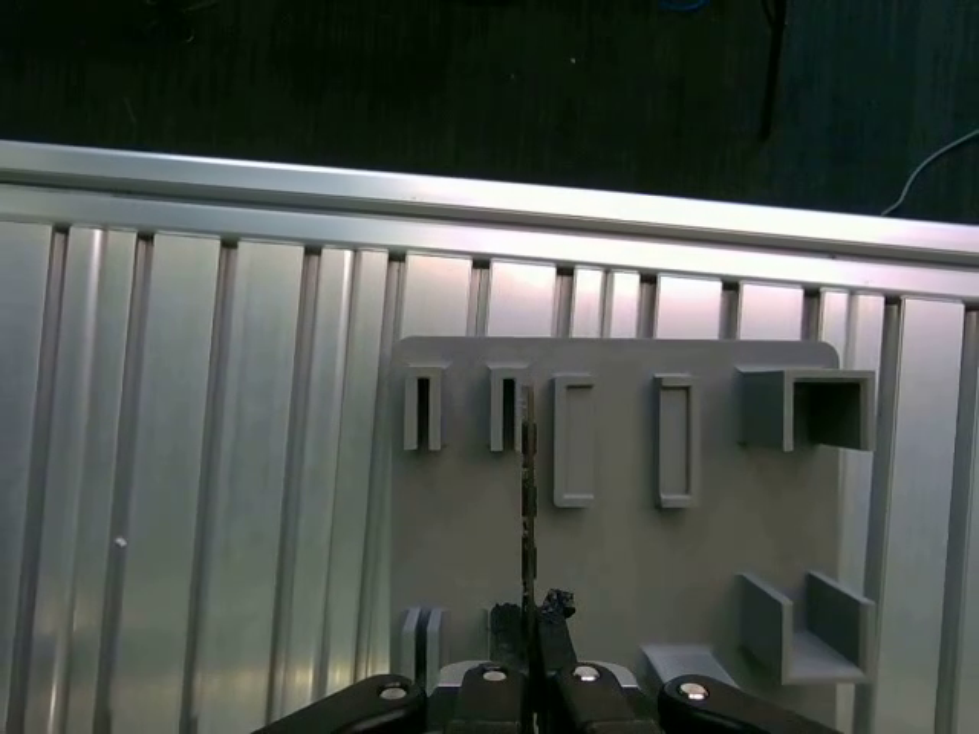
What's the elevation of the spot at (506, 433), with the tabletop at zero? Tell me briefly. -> Its height is 1.8 cm.
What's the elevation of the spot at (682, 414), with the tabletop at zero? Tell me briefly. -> Its height is 1.5 cm.
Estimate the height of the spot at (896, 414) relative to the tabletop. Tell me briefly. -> Its height is 0.0 cm.
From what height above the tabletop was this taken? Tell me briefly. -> It's 28.3 cm up.
